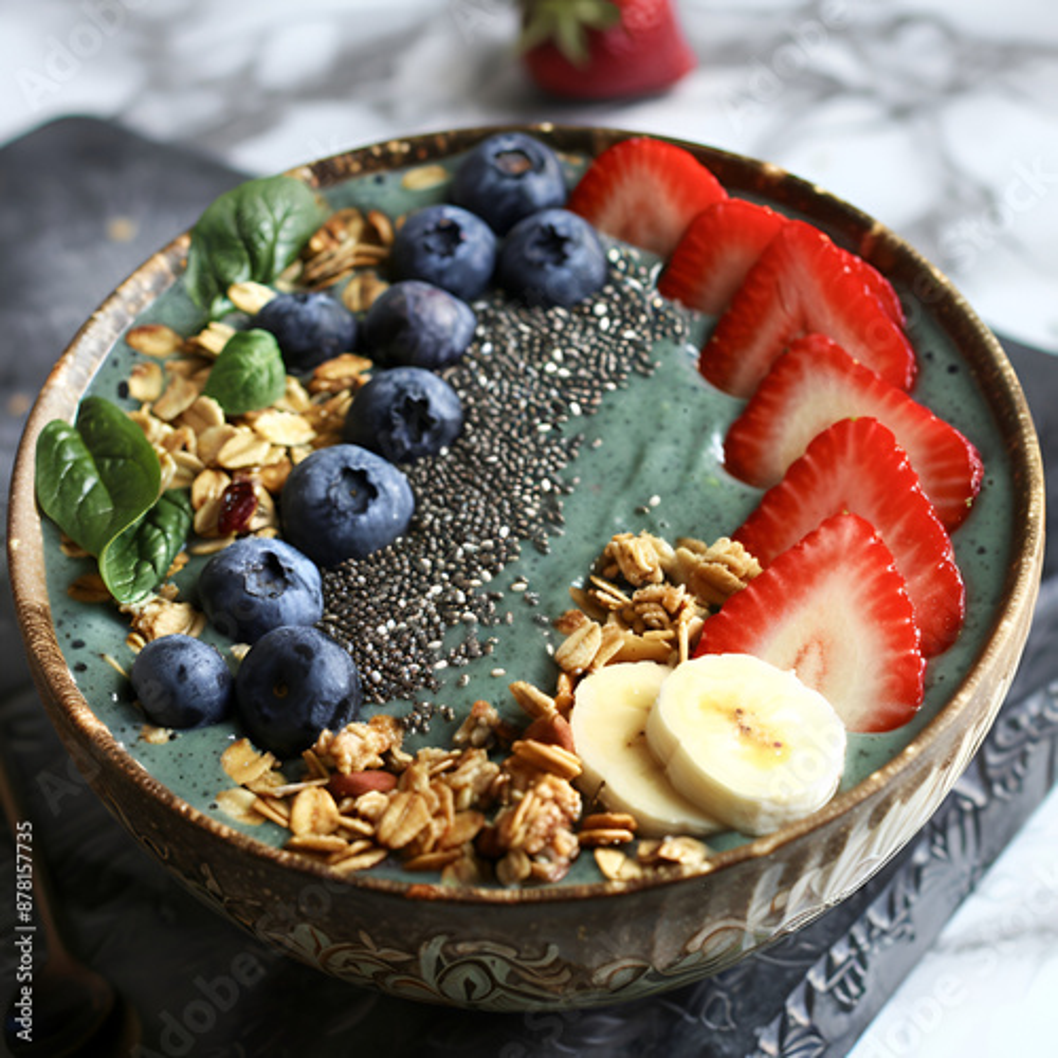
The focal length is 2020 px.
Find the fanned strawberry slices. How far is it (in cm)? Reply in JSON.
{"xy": [811, 434], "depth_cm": 28.7}
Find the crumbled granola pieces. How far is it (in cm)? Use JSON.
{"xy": [648, 599], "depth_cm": 26.8}
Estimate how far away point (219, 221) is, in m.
0.31
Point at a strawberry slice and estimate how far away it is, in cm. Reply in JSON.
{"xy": [847, 396], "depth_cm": 28.4}
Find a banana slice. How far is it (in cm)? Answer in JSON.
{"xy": [748, 741], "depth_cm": 24.5}
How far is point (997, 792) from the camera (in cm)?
30.8
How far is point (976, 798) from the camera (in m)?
0.31
